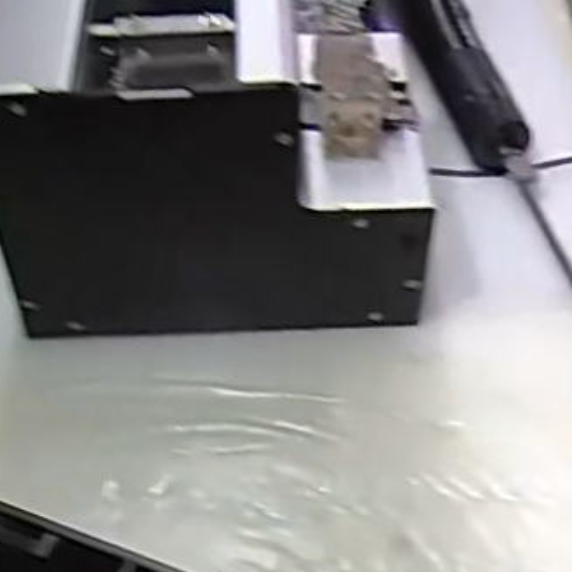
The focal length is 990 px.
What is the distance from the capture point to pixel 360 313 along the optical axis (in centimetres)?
44.9

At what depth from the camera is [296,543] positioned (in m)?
0.384

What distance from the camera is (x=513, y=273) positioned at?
18.15 inches

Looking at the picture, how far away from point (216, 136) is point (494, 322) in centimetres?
16.1

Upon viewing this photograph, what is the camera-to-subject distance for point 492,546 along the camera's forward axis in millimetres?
384

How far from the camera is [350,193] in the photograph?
407 mm

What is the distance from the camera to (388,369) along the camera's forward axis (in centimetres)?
43.6

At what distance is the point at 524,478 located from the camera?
0.404 metres

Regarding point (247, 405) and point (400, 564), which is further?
point (247, 405)

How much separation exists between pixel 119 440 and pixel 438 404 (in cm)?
13.6

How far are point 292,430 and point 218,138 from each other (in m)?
0.129

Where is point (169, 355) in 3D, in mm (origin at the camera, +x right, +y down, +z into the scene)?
(-52, 31, 443)

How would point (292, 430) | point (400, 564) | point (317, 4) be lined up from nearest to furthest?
point (400, 564) → point (292, 430) → point (317, 4)

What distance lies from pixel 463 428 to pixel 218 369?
108 mm

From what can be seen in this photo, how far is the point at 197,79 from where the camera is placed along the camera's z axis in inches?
16.62

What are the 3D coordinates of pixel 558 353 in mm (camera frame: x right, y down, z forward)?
(118, 29, 437)

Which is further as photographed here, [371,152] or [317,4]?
[317,4]

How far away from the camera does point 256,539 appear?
0.386 metres

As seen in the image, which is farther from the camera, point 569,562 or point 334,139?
point 334,139

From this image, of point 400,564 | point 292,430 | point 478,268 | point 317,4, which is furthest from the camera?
point 317,4

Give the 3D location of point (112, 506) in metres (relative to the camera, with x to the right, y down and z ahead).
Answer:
(-0.069, 0.087, 0.394)

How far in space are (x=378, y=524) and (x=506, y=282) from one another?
0.438ft
